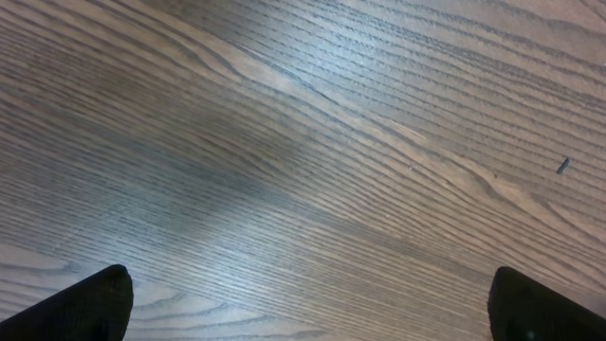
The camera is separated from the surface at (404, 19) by 8 in.
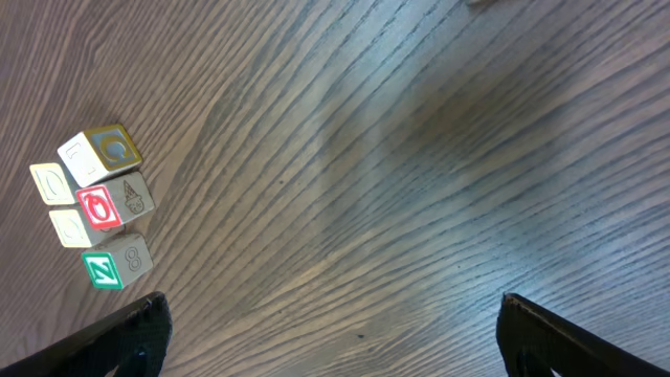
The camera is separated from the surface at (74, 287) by 12 in.
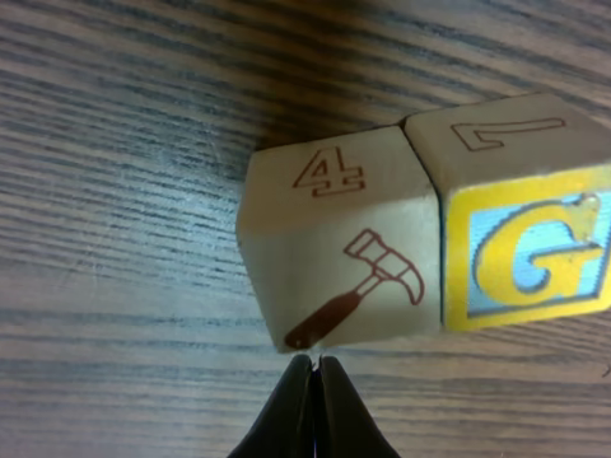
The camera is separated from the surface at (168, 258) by 4 in.
